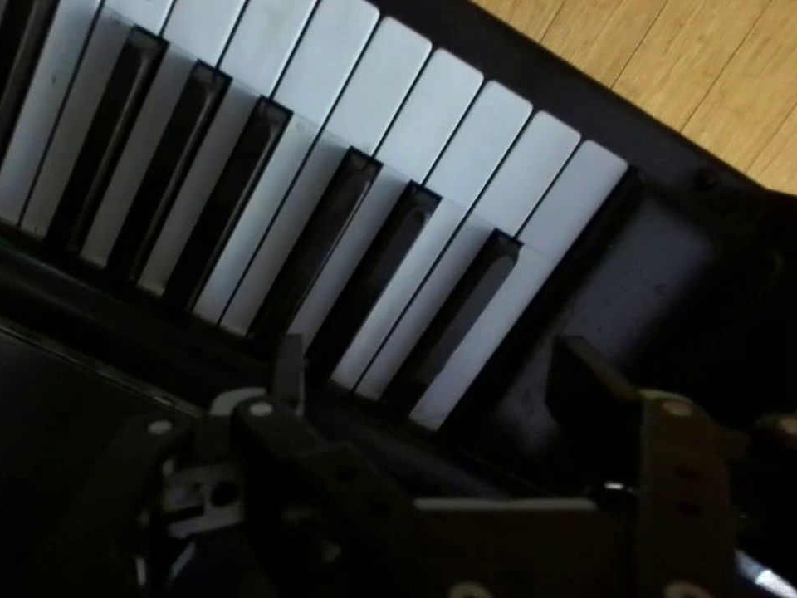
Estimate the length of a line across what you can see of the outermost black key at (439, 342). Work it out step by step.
True size ~ 9.5 cm
Edges: (394, 409), (511, 237)
Apparent size = sqrt((511 - 394)**2 + (409 - 237)**2) = 208 px
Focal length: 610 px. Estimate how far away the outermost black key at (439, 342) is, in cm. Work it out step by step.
Distance = focal length * true size / apparent size = 610 * 9.5 / 208 = 27.9 cm
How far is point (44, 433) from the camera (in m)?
0.196
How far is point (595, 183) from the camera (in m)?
0.253
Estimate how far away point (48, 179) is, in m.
0.256
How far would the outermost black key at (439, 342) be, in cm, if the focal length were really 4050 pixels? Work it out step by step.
Distance = focal length * true size / apparent size = 4050 * 9.5 / 208 = 185.0 cm
